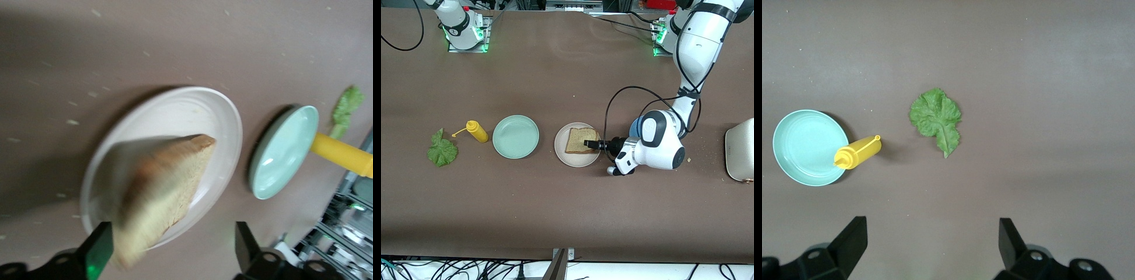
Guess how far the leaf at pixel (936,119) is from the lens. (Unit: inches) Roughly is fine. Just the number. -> 22
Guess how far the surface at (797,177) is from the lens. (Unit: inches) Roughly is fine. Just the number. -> 23
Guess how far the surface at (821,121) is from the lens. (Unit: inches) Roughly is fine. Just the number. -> 22
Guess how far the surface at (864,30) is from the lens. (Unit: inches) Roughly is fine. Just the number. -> 21
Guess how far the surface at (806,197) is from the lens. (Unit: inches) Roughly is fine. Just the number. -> 24
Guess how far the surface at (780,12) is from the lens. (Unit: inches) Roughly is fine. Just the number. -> 21
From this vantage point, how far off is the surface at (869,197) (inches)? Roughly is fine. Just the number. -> 24
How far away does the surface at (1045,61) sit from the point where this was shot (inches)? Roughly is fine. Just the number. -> 21
